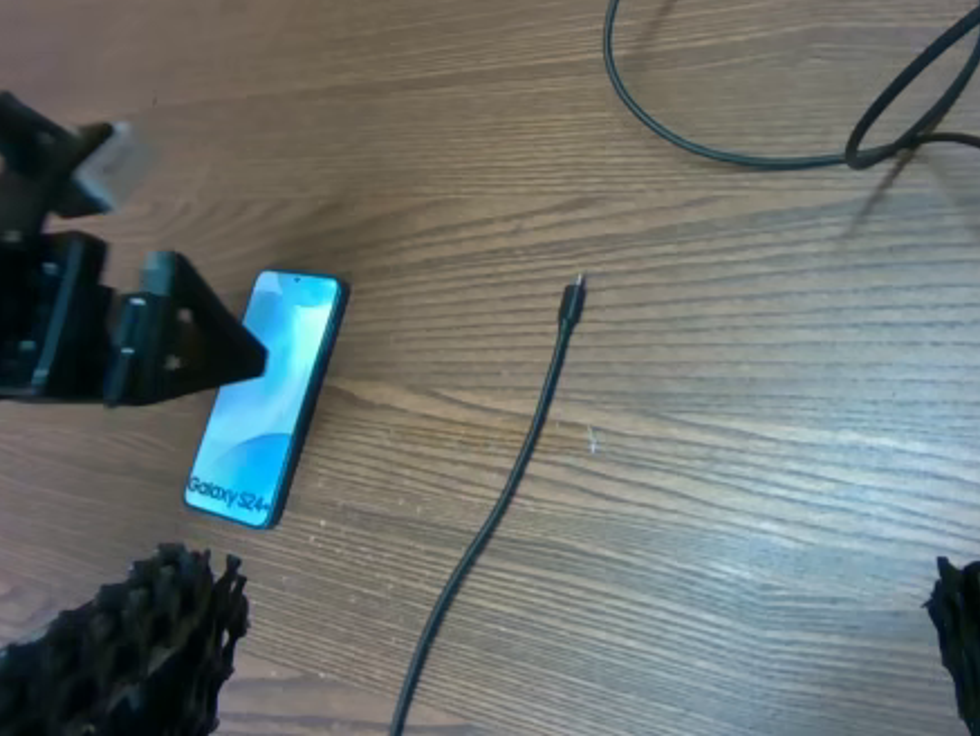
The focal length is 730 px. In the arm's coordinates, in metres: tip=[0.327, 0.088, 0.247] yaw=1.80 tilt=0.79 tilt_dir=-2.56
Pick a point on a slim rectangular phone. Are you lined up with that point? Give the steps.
Slim rectangular phone: at (238, 481)
Where the gripper would land, going straight down: (786, 569)
Gap right in the picture: about -0.319 m
Gap up in the picture: about 0.046 m
Picture right, in the arm's axes = (cos(yaw), sin(yaw)) = (cos(1.80), sin(1.80)) = (-0.227, 0.974)
Picture up, in the arm's axes = (-sin(yaw), cos(yaw)) = (-0.974, -0.227)
Move = gap right * picture right + gap up * picture up = -0.319 * (-0.227, 0.974) + 0.046 * (-0.974, -0.227) = (0.028, -0.321) m
Goal = tip + move = (0.327, 0.088) + (0.028, -0.321) = (0.355, -0.233) m
Distance to move = sqrt(0.028^2 + (-0.321)^2) = 0.322 m
Lined up (within 0.02 m)? 0.322 >= 0.02, so no
